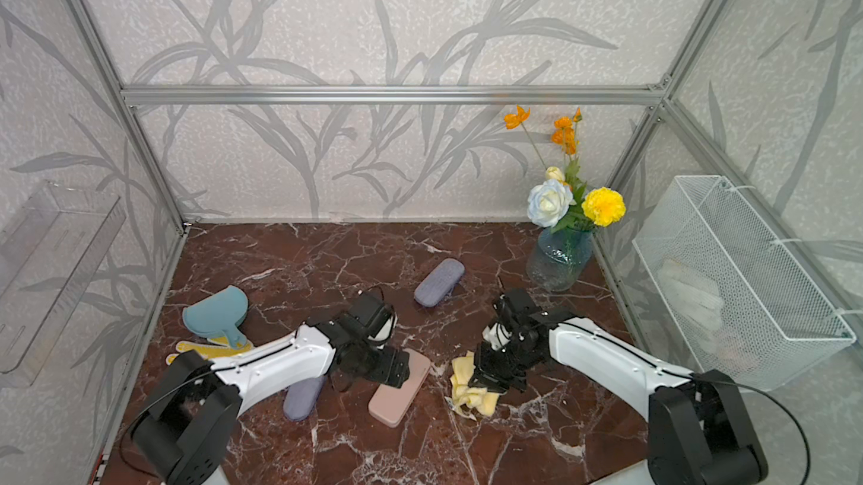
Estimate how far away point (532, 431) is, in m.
0.867
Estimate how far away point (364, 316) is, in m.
0.700
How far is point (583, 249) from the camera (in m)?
1.003
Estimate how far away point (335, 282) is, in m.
1.103
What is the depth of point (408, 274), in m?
1.117
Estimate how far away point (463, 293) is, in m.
1.085
